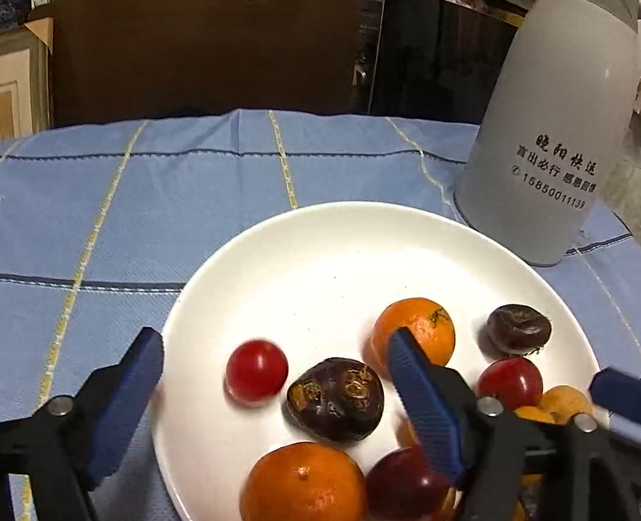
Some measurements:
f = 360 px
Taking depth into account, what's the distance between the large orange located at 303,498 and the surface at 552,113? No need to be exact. 0.29 metres or so.
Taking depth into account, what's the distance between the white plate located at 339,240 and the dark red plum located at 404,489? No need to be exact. 0.16 metres or so.
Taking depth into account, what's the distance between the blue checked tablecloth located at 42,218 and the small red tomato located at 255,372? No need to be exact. 0.23 metres or so.
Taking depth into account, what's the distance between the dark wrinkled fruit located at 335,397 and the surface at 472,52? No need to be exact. 1.14 metres or so.
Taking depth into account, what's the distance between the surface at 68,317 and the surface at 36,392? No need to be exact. 0.05 metres or so.
